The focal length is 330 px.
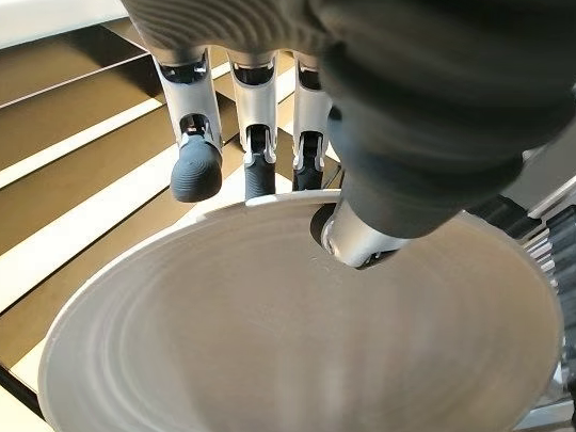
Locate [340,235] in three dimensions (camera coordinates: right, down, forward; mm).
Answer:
(15, 6, 98)

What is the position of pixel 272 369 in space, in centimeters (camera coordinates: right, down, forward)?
(-0.9, 8.8, 19.0)

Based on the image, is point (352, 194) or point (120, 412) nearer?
point (352, 194)

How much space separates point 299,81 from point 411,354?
0.516 feet

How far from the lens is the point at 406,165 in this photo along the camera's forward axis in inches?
2.51

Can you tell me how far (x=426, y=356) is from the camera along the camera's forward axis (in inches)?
7.46

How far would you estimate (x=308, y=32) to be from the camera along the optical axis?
0.063 metres

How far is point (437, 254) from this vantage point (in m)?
0.145

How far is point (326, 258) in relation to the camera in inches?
5.74

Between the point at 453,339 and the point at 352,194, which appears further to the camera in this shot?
the point at 453,339

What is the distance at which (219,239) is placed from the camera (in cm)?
12.7

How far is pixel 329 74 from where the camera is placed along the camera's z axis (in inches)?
2.32

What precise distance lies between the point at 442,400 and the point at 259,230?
0.162 meters

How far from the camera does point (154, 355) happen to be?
0.542ft

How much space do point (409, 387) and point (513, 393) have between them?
54 mm

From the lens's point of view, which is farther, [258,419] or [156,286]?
[258,419]

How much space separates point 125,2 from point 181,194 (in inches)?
2.43
